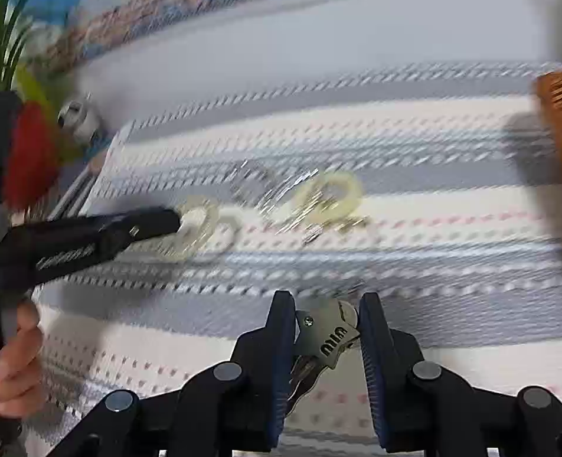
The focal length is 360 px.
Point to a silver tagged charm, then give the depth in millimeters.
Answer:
(329, 336), 121 millimeters

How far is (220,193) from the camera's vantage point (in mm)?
337

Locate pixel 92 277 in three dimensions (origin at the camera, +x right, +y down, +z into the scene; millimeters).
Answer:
(-188, 49, 324)

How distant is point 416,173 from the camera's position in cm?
27.1

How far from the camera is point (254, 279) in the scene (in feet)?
0.842

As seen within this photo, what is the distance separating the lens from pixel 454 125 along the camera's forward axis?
29.1 centimetres

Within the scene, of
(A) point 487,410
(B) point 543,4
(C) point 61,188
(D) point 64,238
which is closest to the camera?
(A) point 487,410

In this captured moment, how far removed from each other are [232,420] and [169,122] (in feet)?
1.468

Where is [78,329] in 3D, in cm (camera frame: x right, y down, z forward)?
(-18.6, 9.2, 28.4)

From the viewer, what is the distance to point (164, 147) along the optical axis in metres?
0.427

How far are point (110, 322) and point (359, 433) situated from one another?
0.217 metres

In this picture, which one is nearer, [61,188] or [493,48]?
[493,48]

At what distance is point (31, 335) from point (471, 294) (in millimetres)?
273

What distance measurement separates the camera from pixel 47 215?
14.95 inches

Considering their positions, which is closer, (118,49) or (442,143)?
(442,143)

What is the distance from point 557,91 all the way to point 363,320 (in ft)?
0.767

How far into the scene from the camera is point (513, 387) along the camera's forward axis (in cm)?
14.8

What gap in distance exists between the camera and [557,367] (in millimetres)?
142

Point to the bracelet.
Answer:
(202,231)
